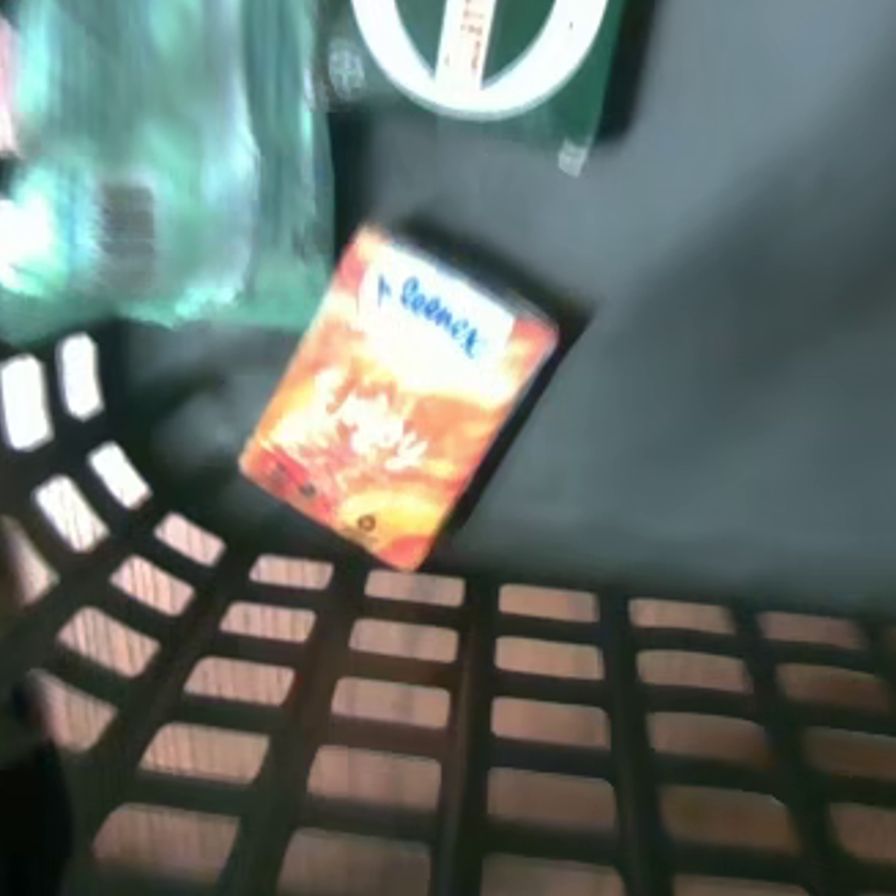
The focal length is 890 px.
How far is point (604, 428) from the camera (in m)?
0.239
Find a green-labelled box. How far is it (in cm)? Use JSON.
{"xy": [489, 36], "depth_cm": 19.2}
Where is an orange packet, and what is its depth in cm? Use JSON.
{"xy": [401, 395], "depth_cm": 21.6}
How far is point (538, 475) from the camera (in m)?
0.244
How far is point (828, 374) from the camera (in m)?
0.231
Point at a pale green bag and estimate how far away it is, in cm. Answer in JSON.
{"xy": [154, 171], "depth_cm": 18.6}
